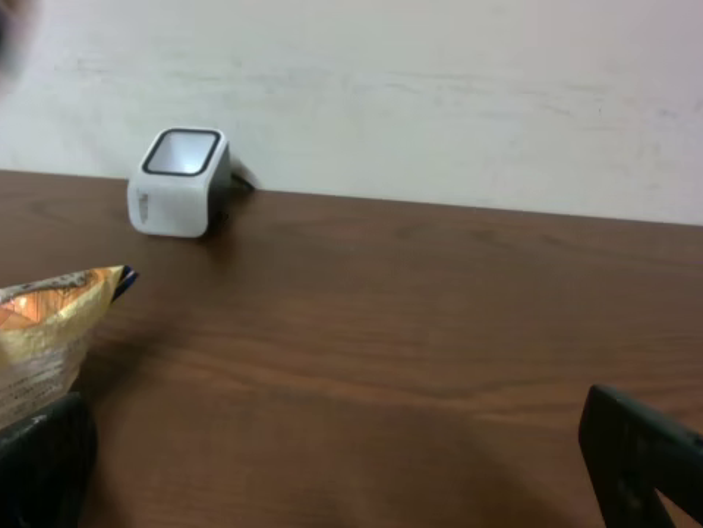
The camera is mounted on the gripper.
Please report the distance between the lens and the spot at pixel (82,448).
8.5 centimeters
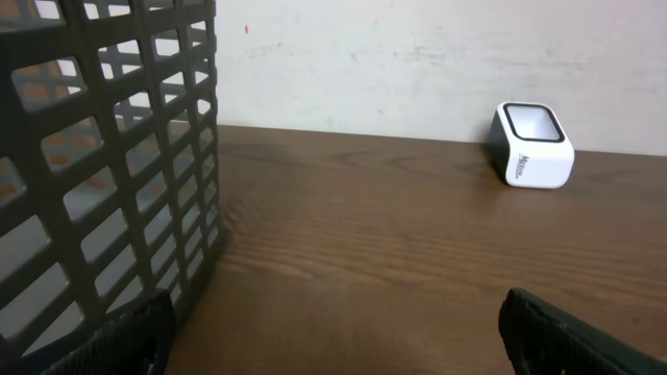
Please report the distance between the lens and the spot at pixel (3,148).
9.8 centimeters
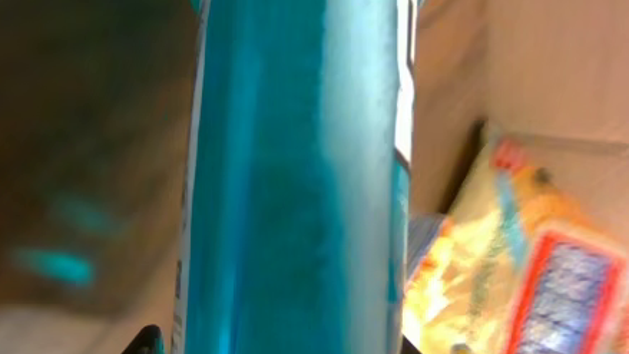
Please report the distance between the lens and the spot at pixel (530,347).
25.6 centimeters
